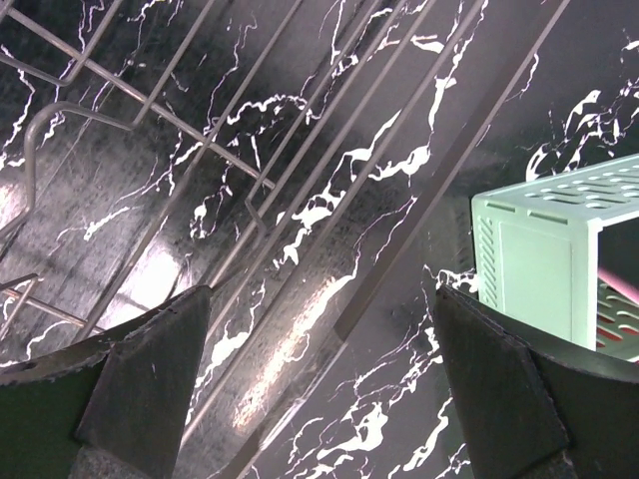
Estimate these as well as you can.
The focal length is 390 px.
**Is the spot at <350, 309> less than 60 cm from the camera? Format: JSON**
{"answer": true}

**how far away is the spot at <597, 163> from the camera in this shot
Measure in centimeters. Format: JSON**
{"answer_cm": 27.4}

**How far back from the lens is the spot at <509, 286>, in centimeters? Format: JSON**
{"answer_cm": 24.0}

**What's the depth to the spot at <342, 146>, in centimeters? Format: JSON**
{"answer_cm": 22.6}

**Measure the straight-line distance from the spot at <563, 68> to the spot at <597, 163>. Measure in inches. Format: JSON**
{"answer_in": 2.9}

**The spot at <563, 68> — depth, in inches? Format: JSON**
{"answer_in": 9.8}

